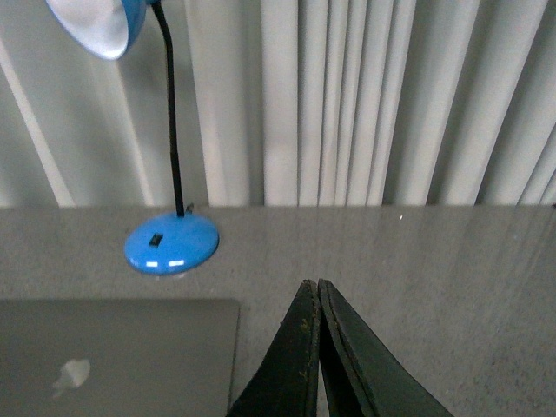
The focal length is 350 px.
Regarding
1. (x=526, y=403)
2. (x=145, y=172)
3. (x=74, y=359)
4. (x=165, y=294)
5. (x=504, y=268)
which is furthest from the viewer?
(x=145, y=172)

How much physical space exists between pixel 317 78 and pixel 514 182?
1.326 feet

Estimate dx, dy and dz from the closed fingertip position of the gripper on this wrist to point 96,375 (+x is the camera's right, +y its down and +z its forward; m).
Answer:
(-0.188, 0.139, 0.239)

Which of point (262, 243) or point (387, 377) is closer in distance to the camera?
point (387, 377)

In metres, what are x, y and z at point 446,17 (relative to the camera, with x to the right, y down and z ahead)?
(0.227, -0.265, 0.465)

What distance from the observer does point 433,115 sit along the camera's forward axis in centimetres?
53.6

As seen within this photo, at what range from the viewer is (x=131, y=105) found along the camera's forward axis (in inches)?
20.62

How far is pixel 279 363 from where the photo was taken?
6.6 cm

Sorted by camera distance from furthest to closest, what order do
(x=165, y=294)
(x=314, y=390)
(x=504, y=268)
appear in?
(x=504, y=268) → (x=165, y=294) → (x=314, y=390)

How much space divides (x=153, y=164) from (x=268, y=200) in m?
0.208

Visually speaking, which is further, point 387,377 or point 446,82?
point 446,82

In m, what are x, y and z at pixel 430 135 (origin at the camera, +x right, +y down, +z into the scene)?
(0.246, -0.125, 0.556)

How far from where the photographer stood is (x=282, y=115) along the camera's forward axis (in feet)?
1.738

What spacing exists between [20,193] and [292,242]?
1.708 feet

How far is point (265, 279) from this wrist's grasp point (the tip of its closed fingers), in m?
0.373

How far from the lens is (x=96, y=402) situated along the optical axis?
1.041 feet

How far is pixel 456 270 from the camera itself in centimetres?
47.8

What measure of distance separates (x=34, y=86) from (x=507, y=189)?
0.797 meters

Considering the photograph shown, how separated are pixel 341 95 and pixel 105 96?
15.17 inches

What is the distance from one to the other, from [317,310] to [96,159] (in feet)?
2.114

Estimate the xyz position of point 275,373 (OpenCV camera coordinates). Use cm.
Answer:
(0.0, 3.0, 6.4)

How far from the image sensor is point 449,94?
0.509 meters

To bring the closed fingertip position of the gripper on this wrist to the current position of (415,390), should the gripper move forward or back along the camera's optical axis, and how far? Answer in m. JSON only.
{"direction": "back", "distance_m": 0.038}

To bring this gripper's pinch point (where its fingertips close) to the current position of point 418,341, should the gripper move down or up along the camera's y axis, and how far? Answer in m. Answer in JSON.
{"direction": "down", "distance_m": 0.120}

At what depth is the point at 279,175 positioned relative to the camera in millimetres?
600

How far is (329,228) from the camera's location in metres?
0.566

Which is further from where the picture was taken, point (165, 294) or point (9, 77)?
point (9, 77)
